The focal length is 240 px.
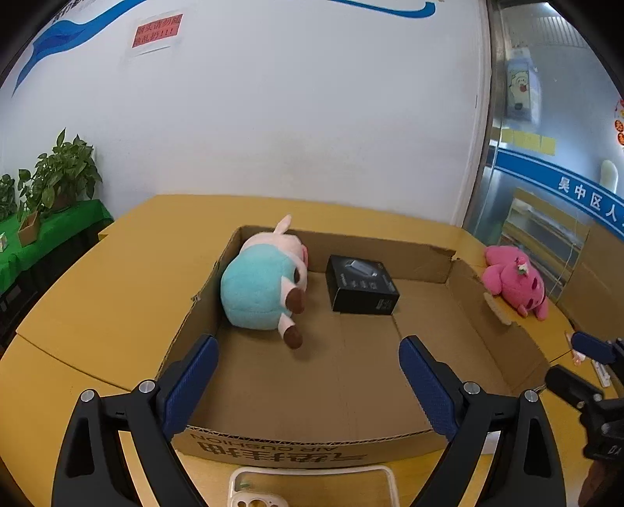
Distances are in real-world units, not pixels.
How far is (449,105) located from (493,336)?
0.928 m

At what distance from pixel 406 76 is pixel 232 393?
1073 mm

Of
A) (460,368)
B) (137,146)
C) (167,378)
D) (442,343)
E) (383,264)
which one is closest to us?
(167,378)

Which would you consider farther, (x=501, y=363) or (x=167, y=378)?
(x=501, y=363)

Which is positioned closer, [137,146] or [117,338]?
[117,338]

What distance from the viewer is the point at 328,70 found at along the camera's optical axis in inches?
25.01

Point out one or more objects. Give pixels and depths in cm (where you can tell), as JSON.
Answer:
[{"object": "clear phone case", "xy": [312, 487]}, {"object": "open cardboard box", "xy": [480, 324], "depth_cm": 34.2}, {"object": "black product box", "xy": [360, 285], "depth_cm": 35.1}, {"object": "pink plush", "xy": [514, 280], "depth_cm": 41.7}]

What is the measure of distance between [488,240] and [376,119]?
2.425ft

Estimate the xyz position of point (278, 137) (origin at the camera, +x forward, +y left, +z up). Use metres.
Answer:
(0.767, 0.109, 0.471)

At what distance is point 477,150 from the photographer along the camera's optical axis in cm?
79.1

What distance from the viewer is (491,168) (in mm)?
801

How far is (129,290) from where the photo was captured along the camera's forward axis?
1.074 feet

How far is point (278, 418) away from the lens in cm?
20.5

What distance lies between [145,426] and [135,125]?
109.0cm

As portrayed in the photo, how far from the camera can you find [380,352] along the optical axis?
299 millimetres

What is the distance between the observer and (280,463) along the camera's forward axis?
0.146 metres

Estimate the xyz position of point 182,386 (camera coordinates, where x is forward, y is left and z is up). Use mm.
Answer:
(70, 46, -42)

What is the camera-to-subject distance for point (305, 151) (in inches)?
31.57
